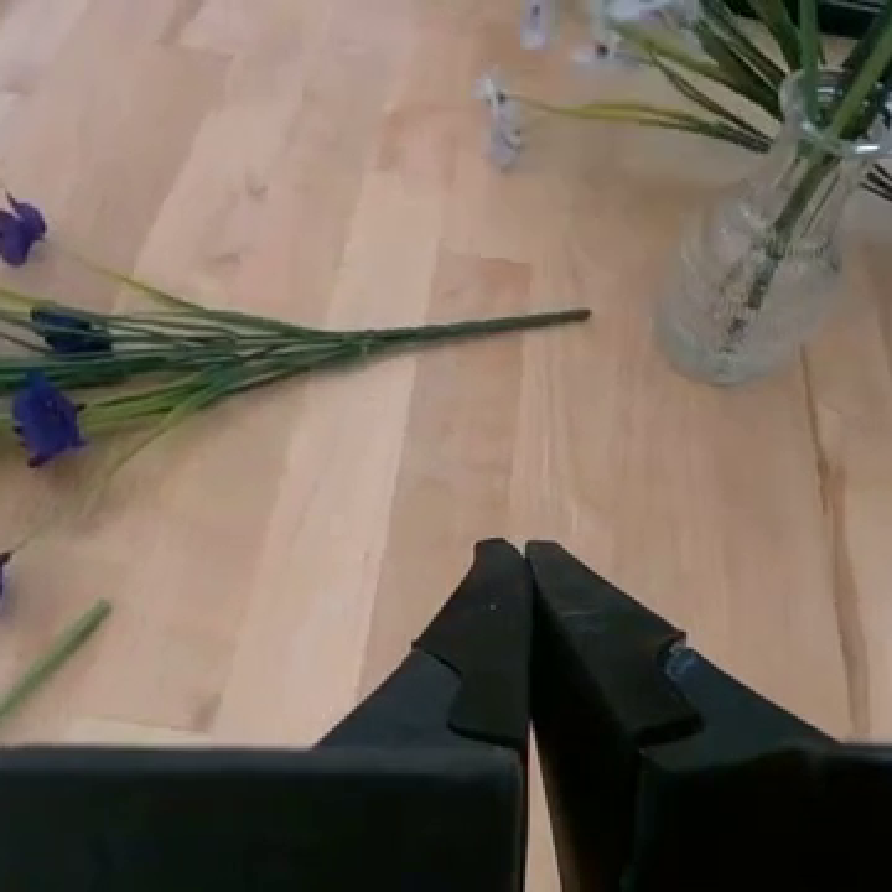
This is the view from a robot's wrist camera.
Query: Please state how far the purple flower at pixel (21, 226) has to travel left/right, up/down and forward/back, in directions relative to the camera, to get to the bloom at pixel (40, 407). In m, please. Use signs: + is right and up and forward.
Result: (+0.041, -0.086, -0.062)
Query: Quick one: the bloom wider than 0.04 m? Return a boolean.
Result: false
